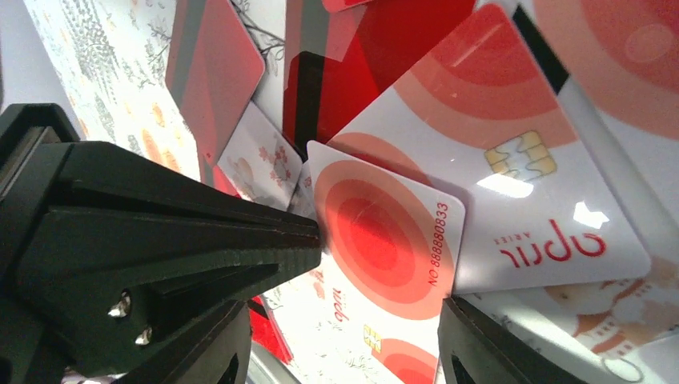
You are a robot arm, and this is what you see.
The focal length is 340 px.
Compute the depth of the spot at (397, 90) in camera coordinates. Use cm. 7.9 cm
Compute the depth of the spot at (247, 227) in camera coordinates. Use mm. 107 mm
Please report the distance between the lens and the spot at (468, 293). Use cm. 8.9 cm
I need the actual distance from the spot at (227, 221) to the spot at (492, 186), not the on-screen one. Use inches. 3.1 in
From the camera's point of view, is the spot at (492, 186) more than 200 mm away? no
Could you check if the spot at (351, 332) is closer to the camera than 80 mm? no
